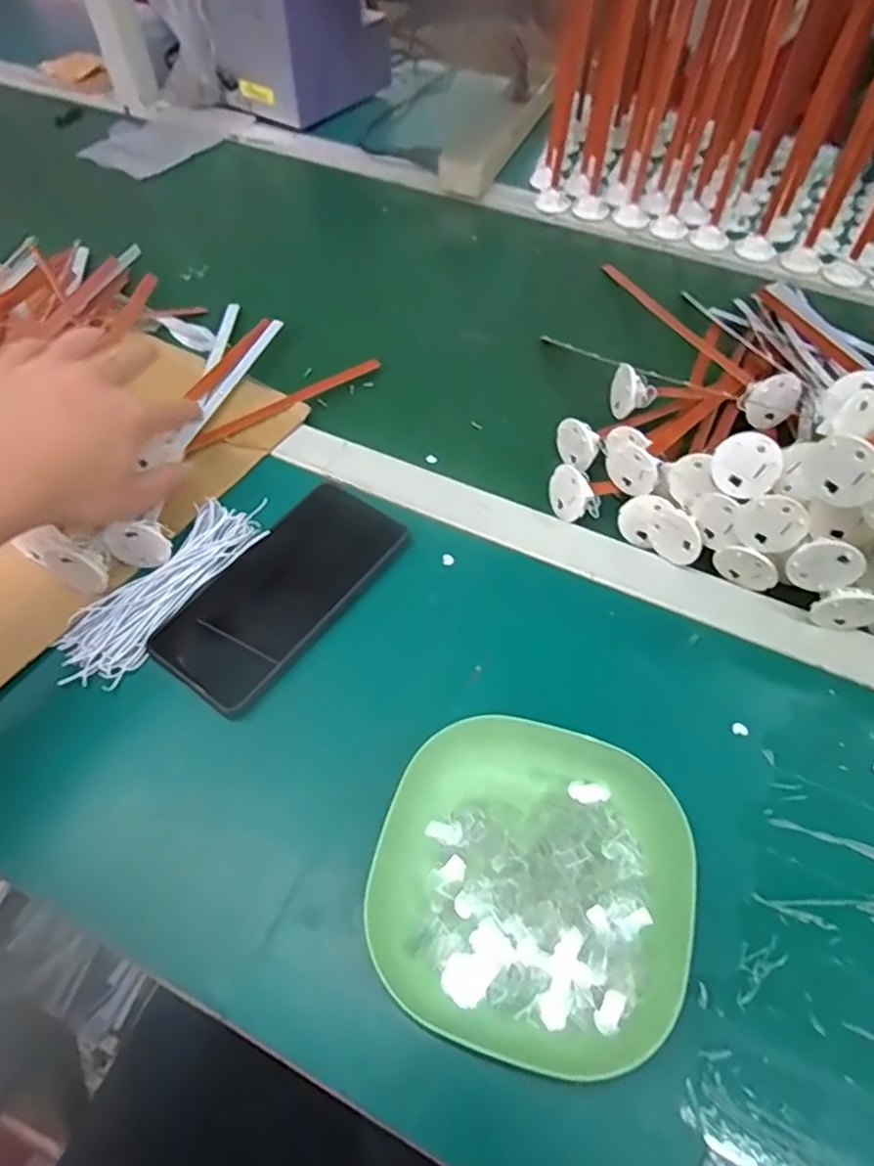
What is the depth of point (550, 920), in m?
0.297
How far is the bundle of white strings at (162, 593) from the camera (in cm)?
41.6
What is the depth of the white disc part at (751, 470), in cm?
39.7
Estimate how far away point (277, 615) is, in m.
0.409
